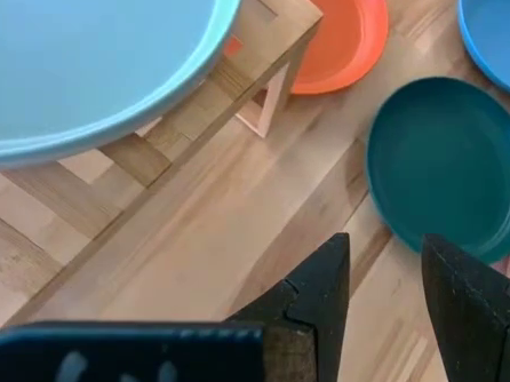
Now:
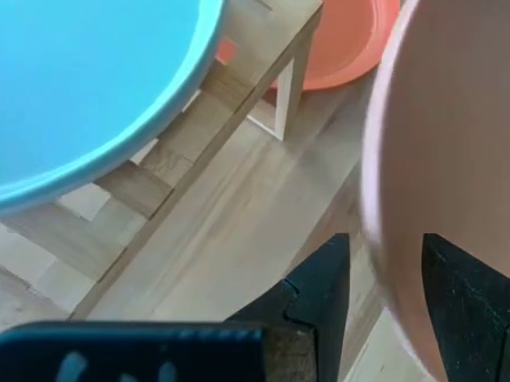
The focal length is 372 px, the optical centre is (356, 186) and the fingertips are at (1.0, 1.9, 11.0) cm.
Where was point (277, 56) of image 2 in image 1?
[276, 58]
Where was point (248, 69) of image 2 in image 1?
[250, 66]
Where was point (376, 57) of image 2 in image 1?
[361, 71]
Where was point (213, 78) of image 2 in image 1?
[218, 69]
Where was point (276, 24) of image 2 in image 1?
[279, 29]
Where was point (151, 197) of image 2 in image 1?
[150, 168]
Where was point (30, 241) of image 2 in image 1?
[31, 196]
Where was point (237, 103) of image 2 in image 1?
[237, 93]
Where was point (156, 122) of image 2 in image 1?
[168, 100]
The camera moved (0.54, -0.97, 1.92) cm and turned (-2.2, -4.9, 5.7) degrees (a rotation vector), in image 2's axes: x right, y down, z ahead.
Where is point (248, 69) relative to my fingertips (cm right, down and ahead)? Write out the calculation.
Match in image 1: (250, 66)
Lens distortion: small
With the camera's turn undone = (250, 66) rotated by (2.2, 4.9, -5.7) degrees = (271, 62)
Shift in x = 271 − 248 = 23 px
Pixels from centre = 271 − 356 = -85 px
Depth = (focal length × move right − pixels from centre × move ahead) / shift = (372 × 0.54 − (-85) × 1.92) / 23 = (200.88 − (-163.2)) / 23 = 364.08 / 23 = 15.8 cm
Right of the camera = (x − centre x) × depth / focal length = (248 − 356) × 15.8 / 372 = -4.6 cm
Down from the camera = (y − centre y) × depth / focal length = (69 − 186) × 15.8 / 372 = -5.0 cm
From the fingertips = (right, down, depth) − fingertips = (-4.6, -5.0, 15.8) − (1.0, 1.9, 11.0) = (-5.6, -6.9, 4.8) cm
Is that point where the fingertips would close? no
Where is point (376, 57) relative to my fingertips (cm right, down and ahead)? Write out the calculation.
Match in image 1: (361, 71)
Lens distortion: small
With the camera's turn undone = (361, 71) rotated by (2.2, 4.9, -5.7) degrees = (381, 53)
Shift in x = 381 − 376 = 5 px, too small to triangulate
Depth ≈ 33.7 cm
Right of the camera = (x − centre x) × depth / focal length = (376 − 356) × 33.7 / 372 = 1.8 cm
Down from the camera = (y − centre y) × depth / focal length = (57 − 186) × 33.7 / 372 = -11.7 cm
From the fingertips = (right, down, depth) − fingertips = (1.8, -11.7, 33.7) − (1.0, 1.9, 11.0) = (0.8, -13.6, 22.7) cm
Is that point where the fingertips would close? no
